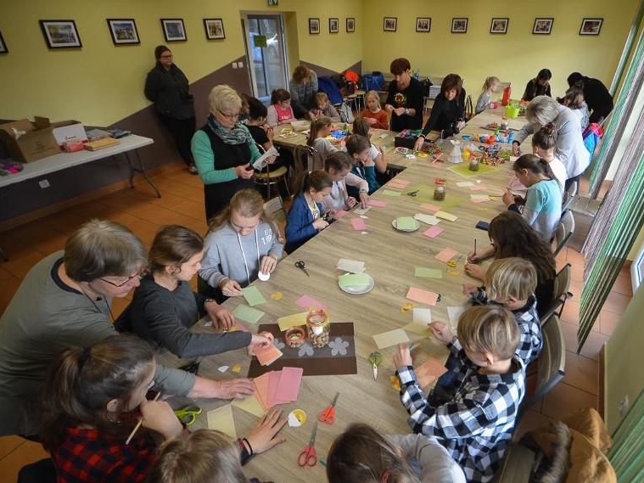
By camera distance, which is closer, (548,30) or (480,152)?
(480,152)

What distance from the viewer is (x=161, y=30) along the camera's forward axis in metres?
5.46

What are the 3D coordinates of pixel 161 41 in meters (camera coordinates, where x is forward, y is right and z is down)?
(5.50, -2.39, -2.99)

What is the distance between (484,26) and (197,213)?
768cm

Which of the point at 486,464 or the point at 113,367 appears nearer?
the point at 113,367

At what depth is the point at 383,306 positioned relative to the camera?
1.89m

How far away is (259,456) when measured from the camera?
1.26 m

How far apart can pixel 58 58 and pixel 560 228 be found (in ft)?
19.1

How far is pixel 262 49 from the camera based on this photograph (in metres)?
7.74

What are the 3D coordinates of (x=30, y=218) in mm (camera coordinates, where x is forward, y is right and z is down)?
(4838, -3779, -297)

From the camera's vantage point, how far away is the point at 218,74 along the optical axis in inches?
252

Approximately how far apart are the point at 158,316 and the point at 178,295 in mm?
228

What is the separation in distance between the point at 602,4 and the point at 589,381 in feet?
26.4

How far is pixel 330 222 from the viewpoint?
116 inches

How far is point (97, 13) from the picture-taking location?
480cm

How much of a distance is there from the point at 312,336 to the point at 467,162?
9.49ft

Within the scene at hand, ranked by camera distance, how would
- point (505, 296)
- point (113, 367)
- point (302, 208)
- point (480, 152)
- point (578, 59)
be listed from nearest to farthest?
point (113, 367)
point (505, 296)
point (302, 208)
point (480, 152)
point (578, 59)

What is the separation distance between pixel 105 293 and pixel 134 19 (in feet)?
17.1

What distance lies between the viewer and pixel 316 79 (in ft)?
20.2

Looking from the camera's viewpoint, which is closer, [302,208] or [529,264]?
[529,264]

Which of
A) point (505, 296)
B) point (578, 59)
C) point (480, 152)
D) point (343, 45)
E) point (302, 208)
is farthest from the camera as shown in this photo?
point (343, 45)

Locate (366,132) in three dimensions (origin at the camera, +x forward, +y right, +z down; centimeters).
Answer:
(395, 48, -118)

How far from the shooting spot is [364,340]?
66.8 inches
